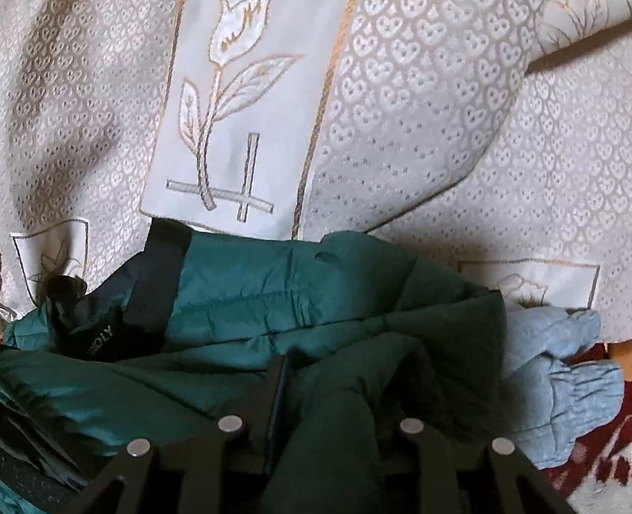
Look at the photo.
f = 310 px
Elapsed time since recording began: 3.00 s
Which one is more in the foreground, the dark green puffer jacket @ (310, 307) or the beige rose-patterned cloth @ (380, 96)? Tell me briefly. -> The beige rose-patterned cloth, it seems.
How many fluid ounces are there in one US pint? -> 16 US fluid ounces
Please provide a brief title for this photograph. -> Clothing on a patterned fabric
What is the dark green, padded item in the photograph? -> It is a puffer jacket.
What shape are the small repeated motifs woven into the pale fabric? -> Heart-shaped
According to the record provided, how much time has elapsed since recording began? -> The elapsed time since recording began is 3.00 s.
